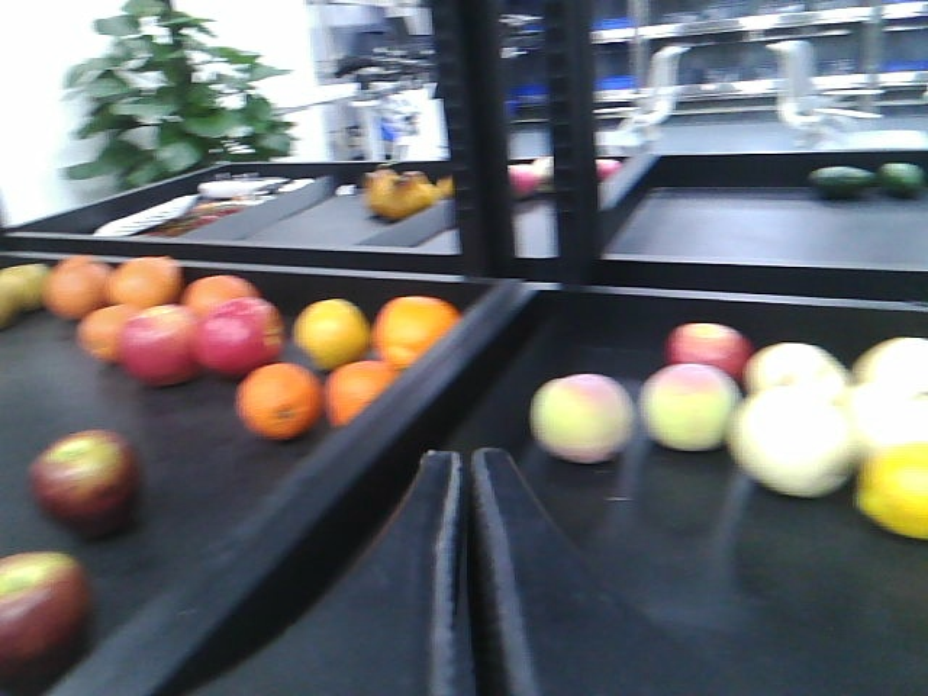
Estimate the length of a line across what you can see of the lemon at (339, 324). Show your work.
True span ~ 7.9 cm
Opposite edges: (308, 355), (358, 308)
Span in pixels = sqrt((358 - 308)**2 + (355 - 308)**2) = 69 px
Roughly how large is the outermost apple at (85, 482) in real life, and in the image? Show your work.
True span ~ 8.4 cm
Opposite edges: (74, 434), (99, 535)
Span in pixels = sqrt((99 - 74)**2 + (535 - 434)**2) = 104 px
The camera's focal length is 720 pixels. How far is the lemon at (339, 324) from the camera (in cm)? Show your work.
Distance from the camera = focal length * true span / span in pixels = 720 * 7.9 / 69 = 82.4 cm
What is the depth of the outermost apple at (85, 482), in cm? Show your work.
Distance from the camera = focal length * true span / span in pixels = 720 * 8.4 / 104 = 58.2 cm
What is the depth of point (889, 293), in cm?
80.1
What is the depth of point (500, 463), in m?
0.11
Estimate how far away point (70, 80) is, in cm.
283.3
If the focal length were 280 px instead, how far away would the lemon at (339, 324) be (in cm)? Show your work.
Distance from the camera = focal length * true span / span in pixels = 280 * 7.9 / 69 = 32.1 cm
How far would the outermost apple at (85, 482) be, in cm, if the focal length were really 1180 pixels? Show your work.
Distance from the camera = focal length * true span / span in pixels = 1180 * 8.4 / 104 = 95.3 cm
